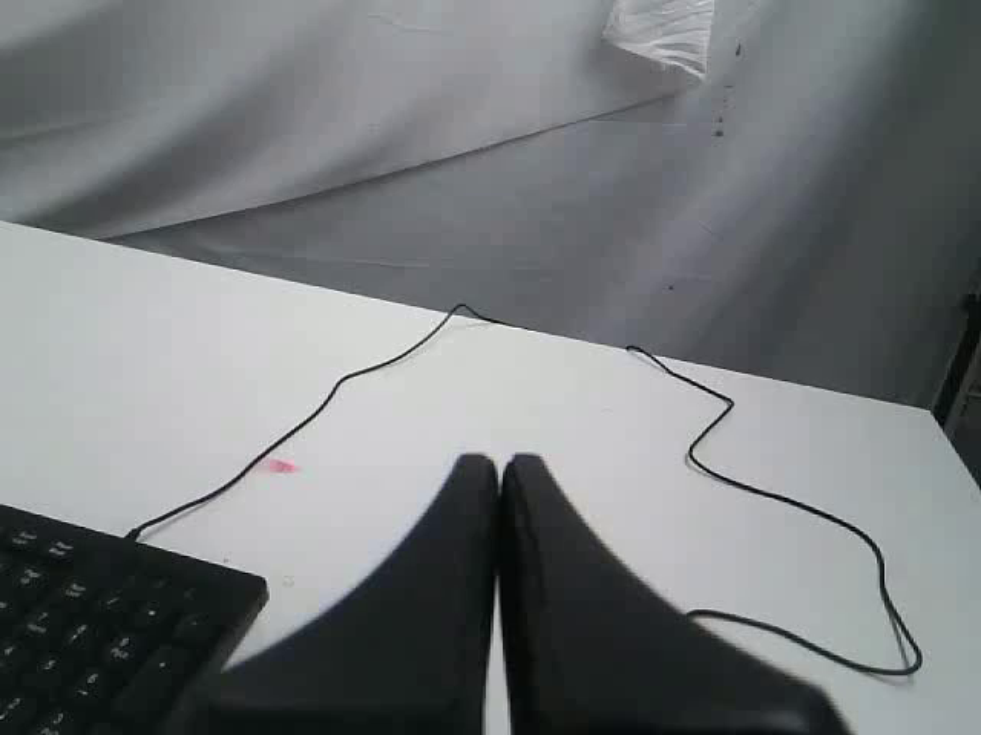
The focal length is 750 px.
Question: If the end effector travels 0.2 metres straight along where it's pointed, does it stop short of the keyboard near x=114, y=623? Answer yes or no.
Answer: No

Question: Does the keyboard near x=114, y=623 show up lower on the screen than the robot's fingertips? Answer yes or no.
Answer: Yes

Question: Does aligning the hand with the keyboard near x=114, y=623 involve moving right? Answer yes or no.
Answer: No

